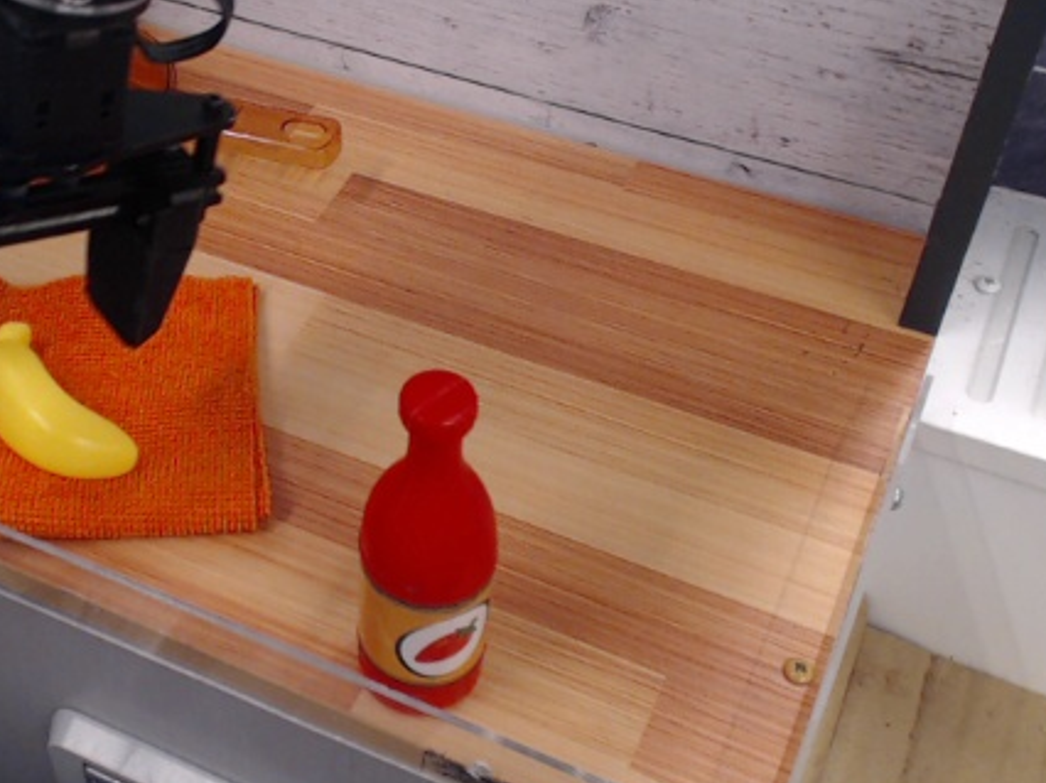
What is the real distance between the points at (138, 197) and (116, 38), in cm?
5.4
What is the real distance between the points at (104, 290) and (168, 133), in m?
0.06
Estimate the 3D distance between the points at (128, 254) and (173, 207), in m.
0.03
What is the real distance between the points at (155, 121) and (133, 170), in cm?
1.9
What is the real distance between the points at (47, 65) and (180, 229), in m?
0.07
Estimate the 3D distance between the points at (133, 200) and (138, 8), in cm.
6.6
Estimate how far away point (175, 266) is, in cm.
39.0
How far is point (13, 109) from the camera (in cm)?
33.6
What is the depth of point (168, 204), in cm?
37.4
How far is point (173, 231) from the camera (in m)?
0.38
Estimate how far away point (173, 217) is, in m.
0.38
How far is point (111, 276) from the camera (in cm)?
40.4
